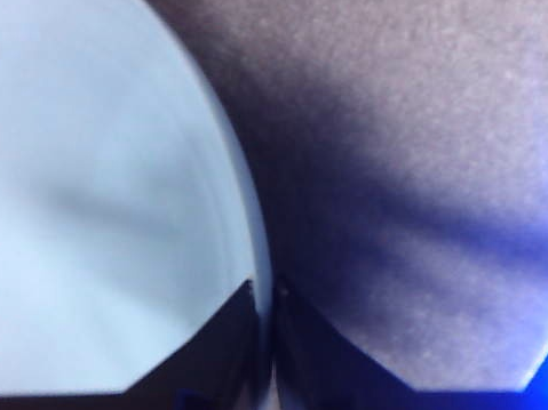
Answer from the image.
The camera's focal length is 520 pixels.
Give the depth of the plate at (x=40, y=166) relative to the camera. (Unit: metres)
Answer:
It's about 0.168 metres away.
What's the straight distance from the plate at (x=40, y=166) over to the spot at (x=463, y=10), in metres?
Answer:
Just about 0.134 metres.
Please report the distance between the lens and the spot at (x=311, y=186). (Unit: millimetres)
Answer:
Somewhere near 145 millimetres.
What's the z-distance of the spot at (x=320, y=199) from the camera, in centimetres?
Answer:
About 14.5 centimetres from the camera.
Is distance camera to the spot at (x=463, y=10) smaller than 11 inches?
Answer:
yes
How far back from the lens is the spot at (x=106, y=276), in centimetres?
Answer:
Roughly 16.6 centimetres.
